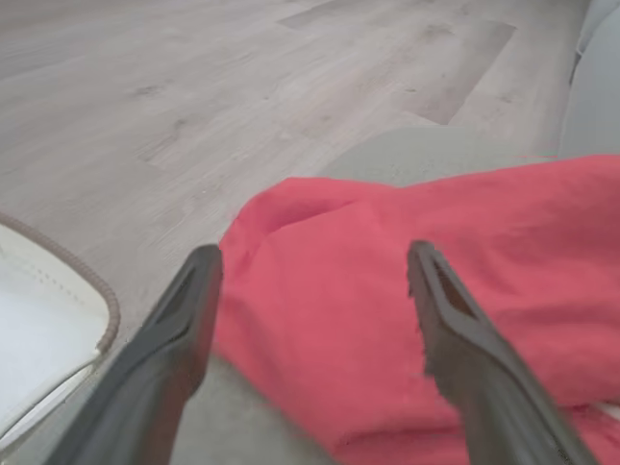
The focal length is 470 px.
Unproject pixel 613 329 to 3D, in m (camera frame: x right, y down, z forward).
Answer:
(0.117, 0.037, 0.179)

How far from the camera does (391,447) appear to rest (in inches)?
6.64

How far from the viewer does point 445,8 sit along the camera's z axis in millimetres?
2141

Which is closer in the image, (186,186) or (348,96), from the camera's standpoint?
(186,186)

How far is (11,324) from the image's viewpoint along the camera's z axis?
489mm

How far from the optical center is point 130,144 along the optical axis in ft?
3.165

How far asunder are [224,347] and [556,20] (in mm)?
2716

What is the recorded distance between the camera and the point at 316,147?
1.052m

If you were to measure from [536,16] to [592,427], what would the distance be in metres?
2.616

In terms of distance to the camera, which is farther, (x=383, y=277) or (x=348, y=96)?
(x=348, y=96)

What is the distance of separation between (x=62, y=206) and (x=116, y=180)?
0.109 meters

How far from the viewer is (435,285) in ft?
0.292

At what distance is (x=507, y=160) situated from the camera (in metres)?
0.366

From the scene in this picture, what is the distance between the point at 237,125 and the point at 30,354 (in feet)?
2.383

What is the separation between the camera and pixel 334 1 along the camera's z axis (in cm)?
195.1

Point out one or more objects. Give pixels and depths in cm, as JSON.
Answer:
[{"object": "garment", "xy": [513, 311], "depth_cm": 17.7}, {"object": "wooden floor", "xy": [81, 71], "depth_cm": 117.3}]

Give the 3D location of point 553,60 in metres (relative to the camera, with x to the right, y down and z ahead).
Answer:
(0.943, -0.670, 1.779)

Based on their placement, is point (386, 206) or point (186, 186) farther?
point (186, 186)
